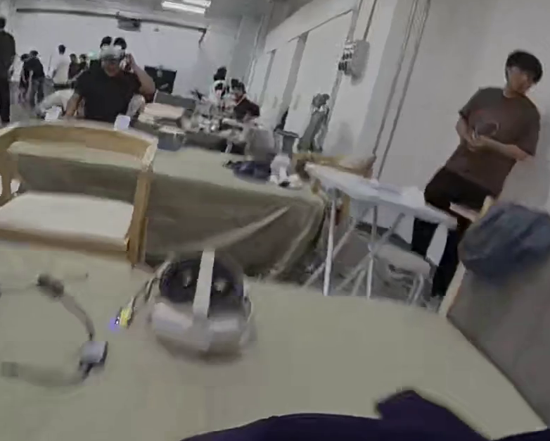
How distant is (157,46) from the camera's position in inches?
259.98

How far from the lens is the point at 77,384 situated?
487mm

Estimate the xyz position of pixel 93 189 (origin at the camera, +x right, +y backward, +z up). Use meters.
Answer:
(-0.869, -1.819, 0.176)

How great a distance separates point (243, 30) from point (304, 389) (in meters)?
7.29

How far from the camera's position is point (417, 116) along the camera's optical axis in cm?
375.8

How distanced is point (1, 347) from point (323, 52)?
5.29 metres

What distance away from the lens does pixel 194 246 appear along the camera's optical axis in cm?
204.7

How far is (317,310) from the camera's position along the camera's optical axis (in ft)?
3.10

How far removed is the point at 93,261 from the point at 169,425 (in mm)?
534

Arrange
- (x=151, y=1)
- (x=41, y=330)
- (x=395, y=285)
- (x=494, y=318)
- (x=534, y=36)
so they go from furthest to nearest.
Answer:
(x=151, y=1) > (x=534, y=36) > (x=395, y=285) > (x=494, y=318) > (x=41, y=330)

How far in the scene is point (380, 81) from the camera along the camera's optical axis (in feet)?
11.97

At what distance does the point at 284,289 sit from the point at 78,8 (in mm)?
7354

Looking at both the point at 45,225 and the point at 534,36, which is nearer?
the point at 45,225

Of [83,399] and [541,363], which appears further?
[541,363]

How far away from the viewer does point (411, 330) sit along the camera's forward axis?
0.98 m

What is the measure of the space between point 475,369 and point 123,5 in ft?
24.64

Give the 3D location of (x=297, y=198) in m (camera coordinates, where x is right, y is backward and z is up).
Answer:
(0.117, -2.129, 0.119)

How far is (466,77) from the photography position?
3262 millimetres

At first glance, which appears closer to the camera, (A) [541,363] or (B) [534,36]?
(A) [541,363]

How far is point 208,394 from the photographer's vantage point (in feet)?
1.82

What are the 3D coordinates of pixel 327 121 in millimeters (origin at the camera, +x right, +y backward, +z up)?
(603, -4547, 1146)

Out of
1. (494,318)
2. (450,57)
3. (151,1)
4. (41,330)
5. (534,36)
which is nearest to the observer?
(41,330)

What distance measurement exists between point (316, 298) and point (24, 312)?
0.69 metres
